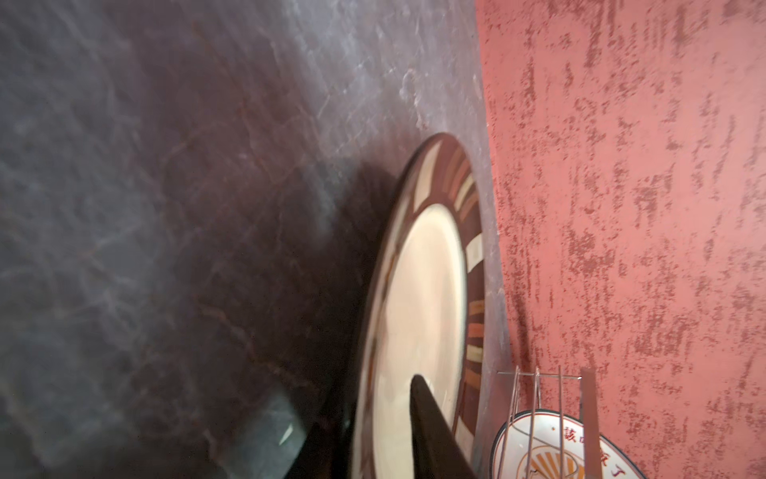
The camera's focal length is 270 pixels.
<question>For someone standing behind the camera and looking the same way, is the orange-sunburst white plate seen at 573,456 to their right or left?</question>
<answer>right</answer>
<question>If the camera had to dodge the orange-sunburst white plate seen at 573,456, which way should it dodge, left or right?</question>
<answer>left</answer>
